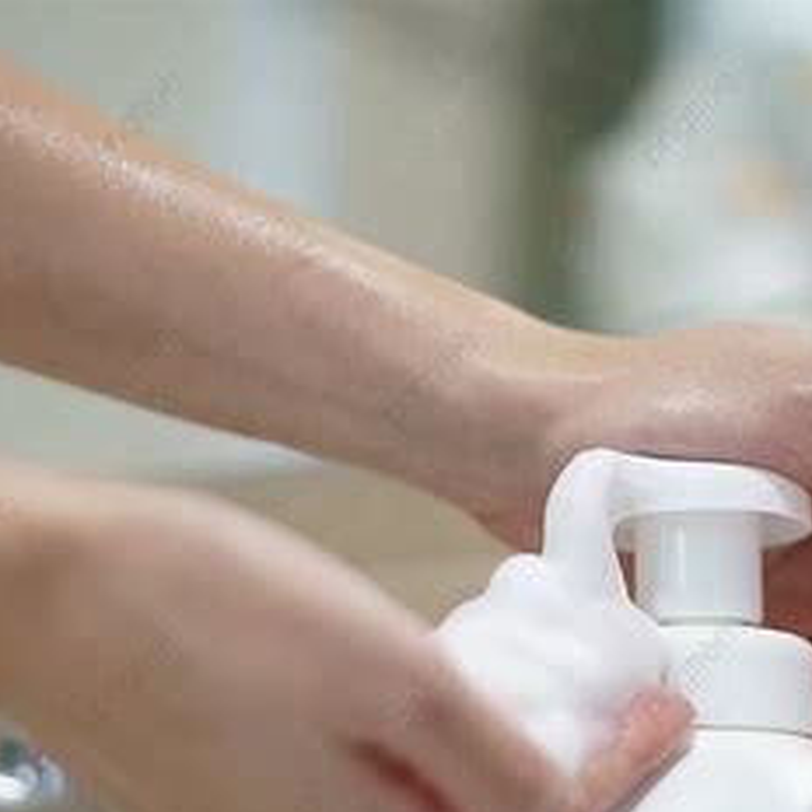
need width of the soap foam on hand at 561,628
Roughly is fine.
about 0.04 metres
For a 0.02 metres opening, is the dispenser nozzle at 705,533 narrow enough? Reply YES or NO.
NO
